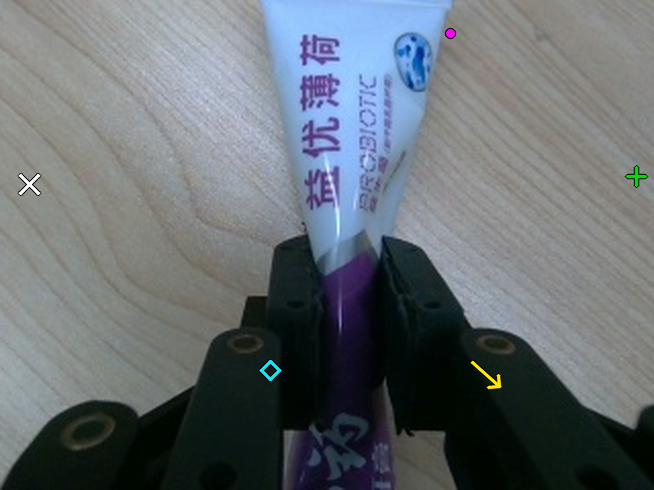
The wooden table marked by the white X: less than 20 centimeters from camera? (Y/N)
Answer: Y.
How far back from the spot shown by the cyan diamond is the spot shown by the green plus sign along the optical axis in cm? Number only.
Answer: 5.8
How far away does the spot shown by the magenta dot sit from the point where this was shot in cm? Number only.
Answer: 12.2
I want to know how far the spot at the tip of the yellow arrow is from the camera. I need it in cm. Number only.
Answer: 6.1
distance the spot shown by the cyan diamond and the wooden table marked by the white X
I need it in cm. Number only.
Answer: 9.8
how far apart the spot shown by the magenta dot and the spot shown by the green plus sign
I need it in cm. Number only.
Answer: 6.2
